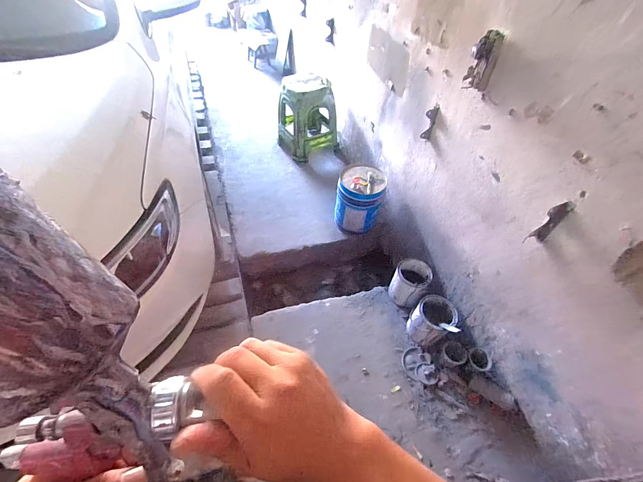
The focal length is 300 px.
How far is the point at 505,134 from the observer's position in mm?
1031

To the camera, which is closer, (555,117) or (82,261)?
(82,261)

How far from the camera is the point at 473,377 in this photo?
1446 mm

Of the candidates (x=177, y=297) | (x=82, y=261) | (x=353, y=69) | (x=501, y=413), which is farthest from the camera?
(x=353, y=69)

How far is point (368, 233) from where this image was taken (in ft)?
6.381

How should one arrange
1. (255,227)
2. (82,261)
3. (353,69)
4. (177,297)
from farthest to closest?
(353,69) → (255,227) → (177,297) → (82,261)

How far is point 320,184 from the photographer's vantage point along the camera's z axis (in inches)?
88.48

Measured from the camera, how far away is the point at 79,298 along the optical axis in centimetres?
15.5

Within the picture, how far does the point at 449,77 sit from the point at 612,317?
3.213 ft

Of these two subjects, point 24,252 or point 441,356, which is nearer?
point 24,252

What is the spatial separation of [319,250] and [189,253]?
0.881 metres

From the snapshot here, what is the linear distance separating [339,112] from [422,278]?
1631mm

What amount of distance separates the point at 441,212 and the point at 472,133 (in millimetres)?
431

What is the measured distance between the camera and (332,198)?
2114mm

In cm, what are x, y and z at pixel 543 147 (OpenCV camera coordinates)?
(66.2, -28.0, 90.4)

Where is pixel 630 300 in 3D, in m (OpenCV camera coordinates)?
(0.812, 0.157, 0.797)

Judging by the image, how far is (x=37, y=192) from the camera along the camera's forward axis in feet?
2.377

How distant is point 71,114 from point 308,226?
4.151ft

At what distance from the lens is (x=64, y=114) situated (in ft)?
3.683

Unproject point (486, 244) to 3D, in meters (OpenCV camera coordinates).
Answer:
(0.681, 0.016, 1.254)

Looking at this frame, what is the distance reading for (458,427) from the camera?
1283 millimetres

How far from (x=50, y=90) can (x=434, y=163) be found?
1.549 metres

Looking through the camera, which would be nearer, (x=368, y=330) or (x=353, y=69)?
(x=368, y=330)
